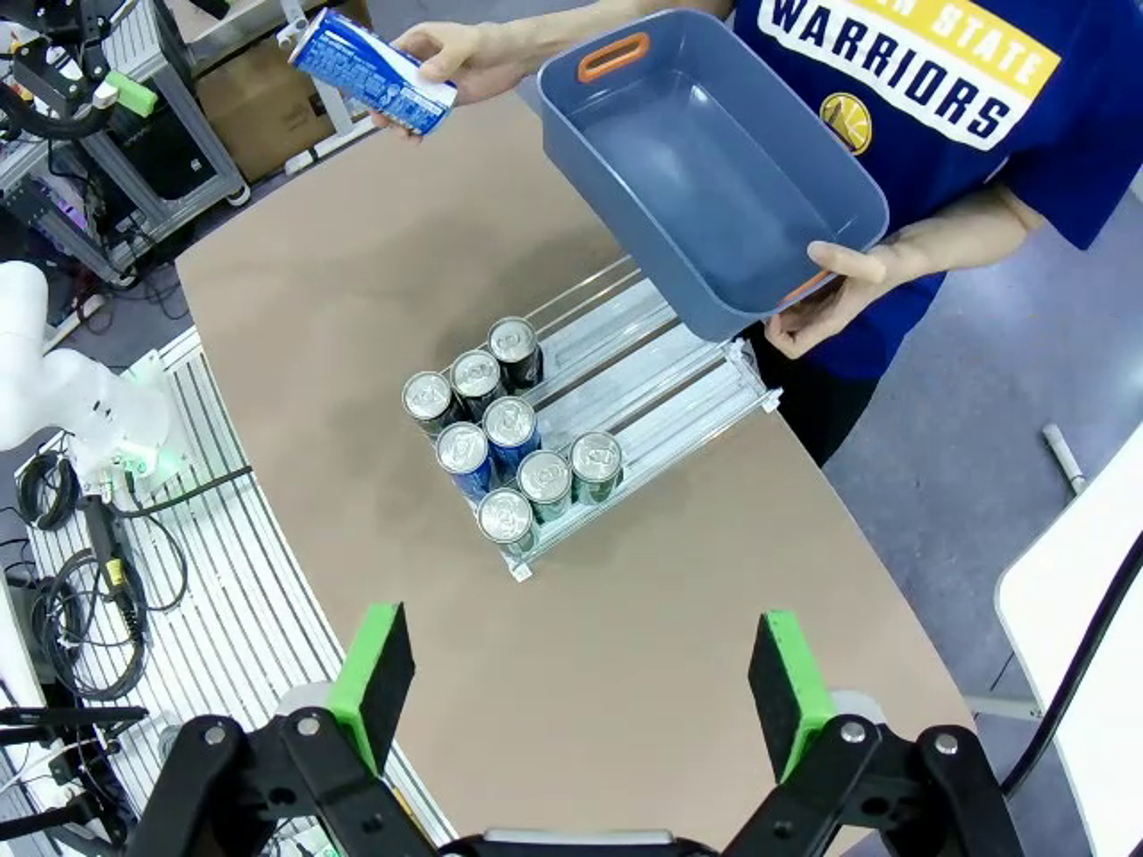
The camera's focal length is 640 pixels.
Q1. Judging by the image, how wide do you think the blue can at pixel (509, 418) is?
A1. Approx. 0.045 m

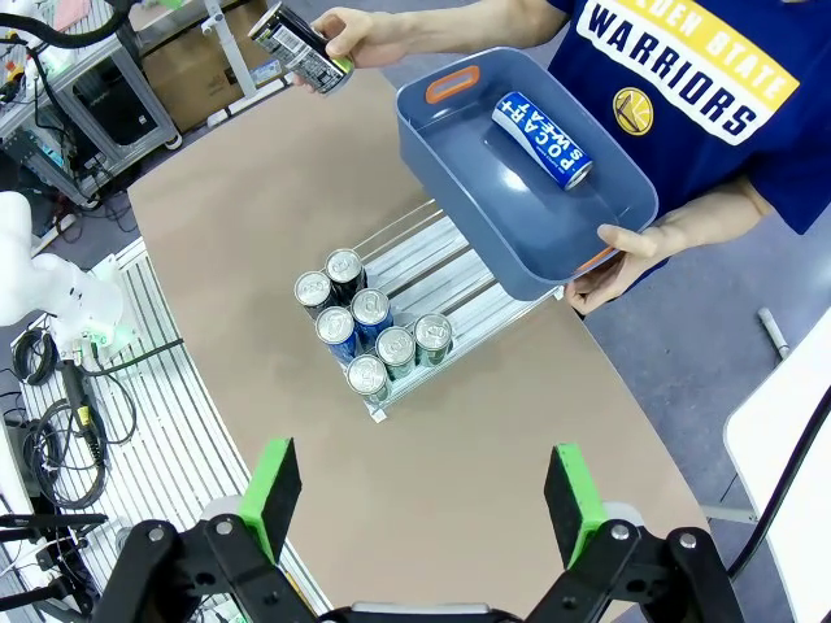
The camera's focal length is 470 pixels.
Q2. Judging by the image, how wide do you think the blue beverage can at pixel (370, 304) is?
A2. Approx. 0.046 m

